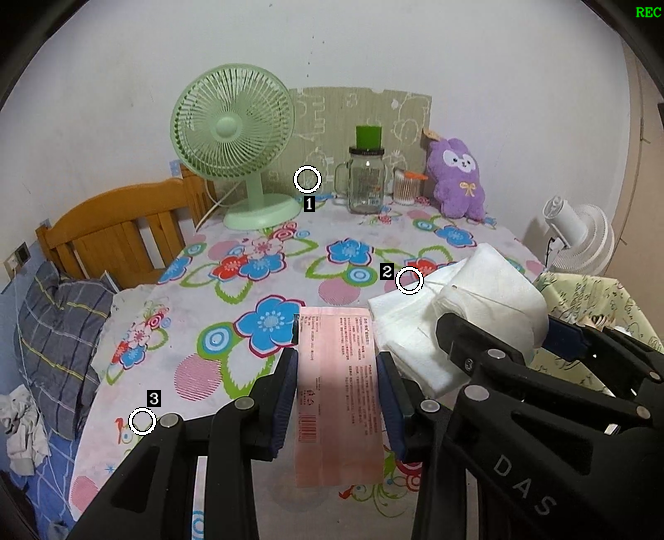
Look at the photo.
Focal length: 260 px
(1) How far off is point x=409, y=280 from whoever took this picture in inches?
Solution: 13.4 inches
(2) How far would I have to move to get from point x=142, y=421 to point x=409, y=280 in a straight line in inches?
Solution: 14.5 inches
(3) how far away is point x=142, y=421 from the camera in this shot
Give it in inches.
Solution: 6.9 inches
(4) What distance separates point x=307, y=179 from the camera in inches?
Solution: 23.5 inches
